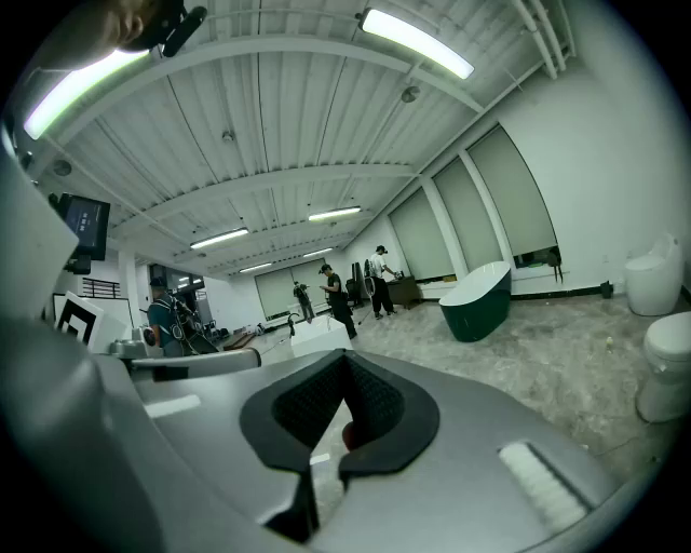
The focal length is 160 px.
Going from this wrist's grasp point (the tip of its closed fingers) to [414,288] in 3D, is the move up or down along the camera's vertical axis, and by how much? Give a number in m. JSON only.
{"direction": "down", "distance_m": 0.392}

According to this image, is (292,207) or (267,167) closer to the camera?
(267,167)

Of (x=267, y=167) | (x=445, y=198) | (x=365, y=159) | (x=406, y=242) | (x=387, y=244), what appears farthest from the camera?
(x=387, y=244)

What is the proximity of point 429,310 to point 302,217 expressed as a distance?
3.516 metres

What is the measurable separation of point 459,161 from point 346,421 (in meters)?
3.901

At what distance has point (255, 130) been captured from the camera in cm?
127.3

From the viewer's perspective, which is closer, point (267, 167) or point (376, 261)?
point (267, 167)

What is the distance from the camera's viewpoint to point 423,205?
3.270 m

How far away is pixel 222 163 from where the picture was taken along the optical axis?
1487 millimetres

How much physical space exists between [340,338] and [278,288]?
4.011 m

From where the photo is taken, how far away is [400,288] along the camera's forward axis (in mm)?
3829

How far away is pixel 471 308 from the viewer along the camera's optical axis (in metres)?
1.435

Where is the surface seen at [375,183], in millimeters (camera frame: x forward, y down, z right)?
(3171, -1858, 602)

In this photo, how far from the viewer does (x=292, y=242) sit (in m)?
5.000

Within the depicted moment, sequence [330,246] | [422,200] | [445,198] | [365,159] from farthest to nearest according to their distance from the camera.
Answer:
1. [330,246]
2. [422,200]
3. [445,198]
4. [365,159]

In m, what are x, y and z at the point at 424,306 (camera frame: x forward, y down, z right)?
(3.504, 0.812, 1.803)

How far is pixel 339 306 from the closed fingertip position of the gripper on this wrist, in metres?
3.099

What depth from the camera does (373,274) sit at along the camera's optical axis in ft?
11.949

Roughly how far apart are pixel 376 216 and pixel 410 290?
244.8cm

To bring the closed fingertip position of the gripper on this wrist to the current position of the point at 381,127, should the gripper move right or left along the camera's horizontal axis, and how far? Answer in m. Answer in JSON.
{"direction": "right", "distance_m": 0.478}

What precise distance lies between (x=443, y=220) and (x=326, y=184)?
2.316 m

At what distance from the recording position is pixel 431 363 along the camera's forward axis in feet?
4.855

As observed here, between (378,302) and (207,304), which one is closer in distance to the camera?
(378,302)

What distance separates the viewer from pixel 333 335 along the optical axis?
78.06 inches

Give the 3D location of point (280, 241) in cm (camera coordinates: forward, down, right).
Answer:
(455.0, -87.1, -195.1)

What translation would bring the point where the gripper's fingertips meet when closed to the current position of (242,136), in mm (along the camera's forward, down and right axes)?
(1172, -1506, -1119)

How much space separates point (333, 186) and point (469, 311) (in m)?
2.904
